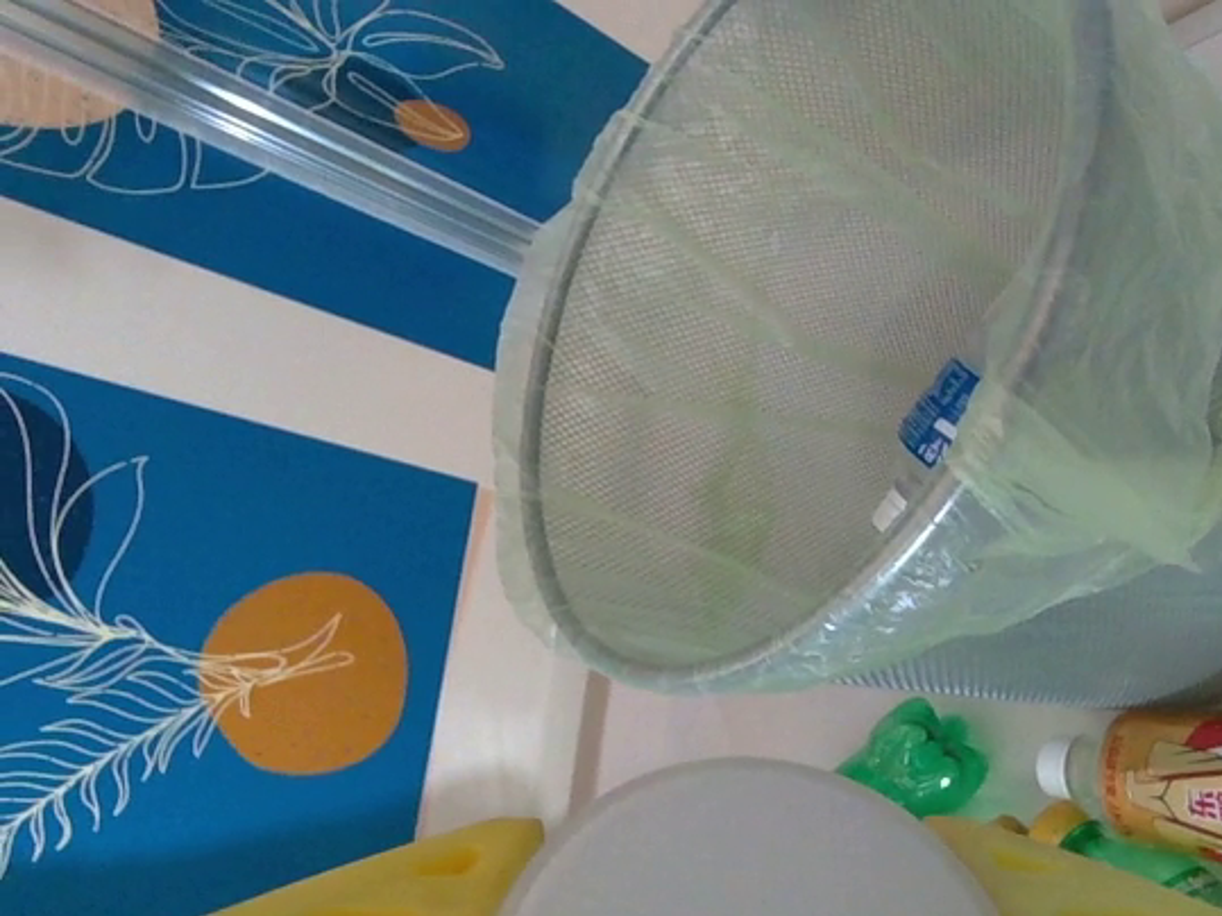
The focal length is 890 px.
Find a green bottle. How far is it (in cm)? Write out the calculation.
Pixel: (919, 760)
Edge pixels: (873, 730), (976, 788)
Size in pixels = √((976 − 873)² + (788 − 730)²) = 118 px
Real size ≈ 6.1 cm
Depth = focal length × real size / size in pixels = 890 × 6.1 / 118 = 46.0 cm
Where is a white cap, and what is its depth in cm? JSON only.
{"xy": [1055, 753], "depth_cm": 41.4}
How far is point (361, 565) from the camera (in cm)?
74.4
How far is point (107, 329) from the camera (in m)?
0.645
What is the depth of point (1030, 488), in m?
0.191
